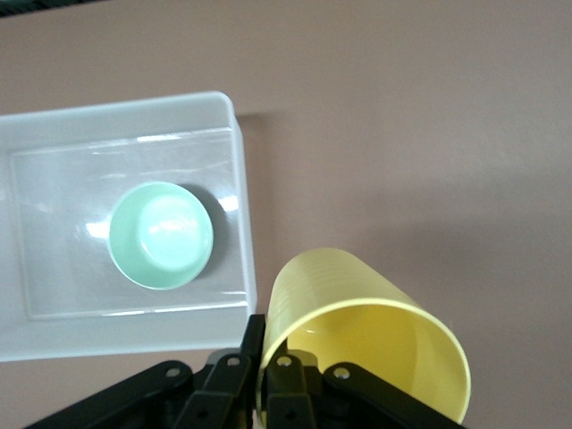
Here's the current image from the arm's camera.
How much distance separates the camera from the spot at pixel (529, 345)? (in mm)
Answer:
412 mm
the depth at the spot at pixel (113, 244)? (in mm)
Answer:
392 mm
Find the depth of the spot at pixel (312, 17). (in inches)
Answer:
16.0 in
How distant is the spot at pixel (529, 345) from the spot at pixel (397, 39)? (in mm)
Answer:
397 mm
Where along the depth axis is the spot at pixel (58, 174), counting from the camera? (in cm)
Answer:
42.7 cm
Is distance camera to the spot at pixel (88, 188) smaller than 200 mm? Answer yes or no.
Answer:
No
